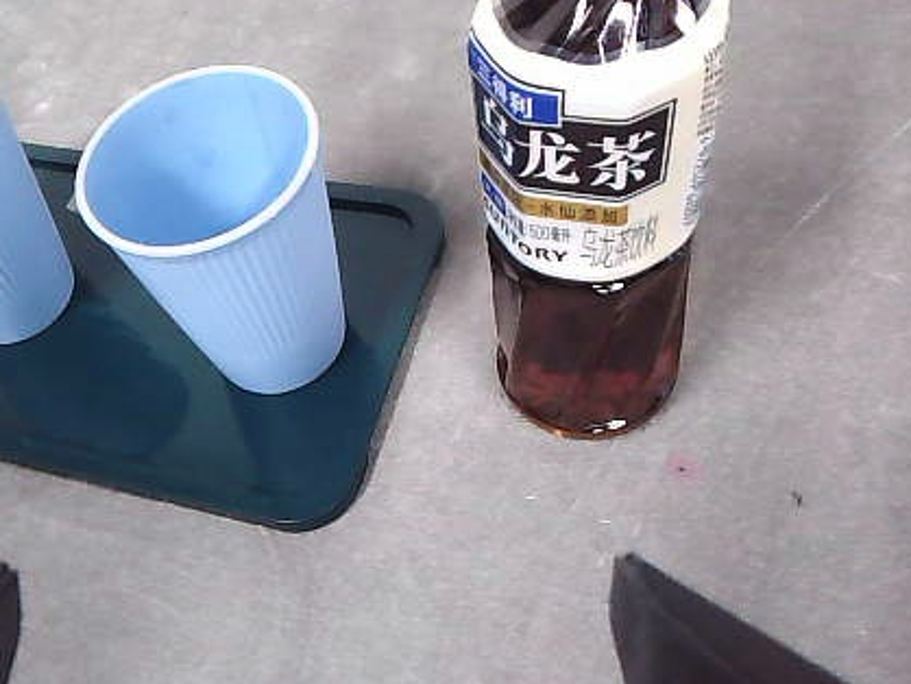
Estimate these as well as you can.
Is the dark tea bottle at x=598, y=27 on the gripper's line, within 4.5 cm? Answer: No.
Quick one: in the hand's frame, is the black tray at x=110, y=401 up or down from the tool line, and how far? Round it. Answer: Down 9 cm.
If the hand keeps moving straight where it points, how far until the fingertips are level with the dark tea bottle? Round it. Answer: About 12 cm.
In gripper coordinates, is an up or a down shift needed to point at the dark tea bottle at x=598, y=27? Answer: Up.
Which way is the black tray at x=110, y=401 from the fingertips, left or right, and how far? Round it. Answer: Left 8 cm.
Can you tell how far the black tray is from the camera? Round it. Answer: About 41 cm.
